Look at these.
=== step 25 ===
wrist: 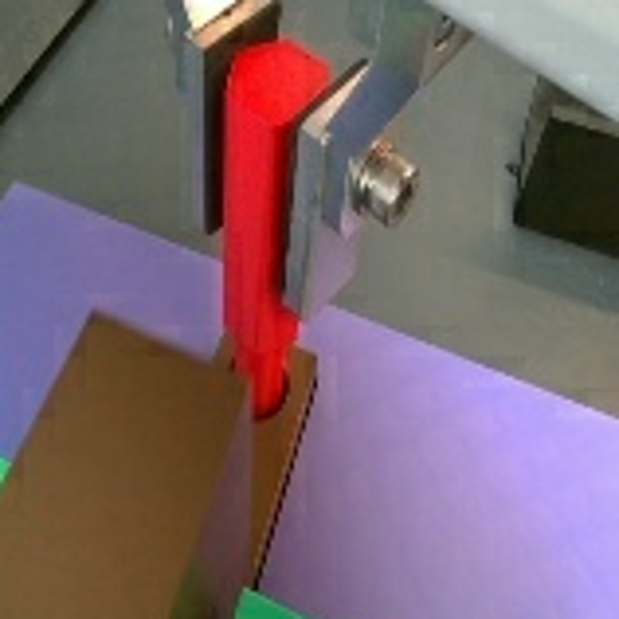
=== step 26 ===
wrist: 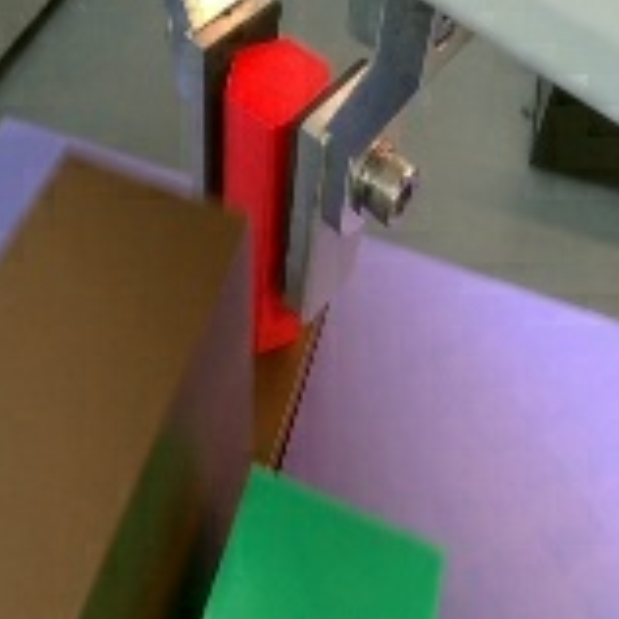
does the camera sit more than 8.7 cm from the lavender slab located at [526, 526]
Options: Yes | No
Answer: Yes
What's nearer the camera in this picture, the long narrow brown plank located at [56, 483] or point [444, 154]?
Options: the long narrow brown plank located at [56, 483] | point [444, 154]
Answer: the long narrow brown plank located at [56, 483]
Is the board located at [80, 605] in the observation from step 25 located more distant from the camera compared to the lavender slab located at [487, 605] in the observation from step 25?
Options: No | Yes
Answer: No
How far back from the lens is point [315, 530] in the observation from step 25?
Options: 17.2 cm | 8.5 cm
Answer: 17.2 cm
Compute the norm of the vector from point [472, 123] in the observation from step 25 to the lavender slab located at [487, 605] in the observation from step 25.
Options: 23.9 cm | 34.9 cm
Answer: 23.9 cm
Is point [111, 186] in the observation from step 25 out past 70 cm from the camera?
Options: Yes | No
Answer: No
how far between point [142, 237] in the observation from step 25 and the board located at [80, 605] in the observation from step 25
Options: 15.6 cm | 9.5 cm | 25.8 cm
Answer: 15.6 cm
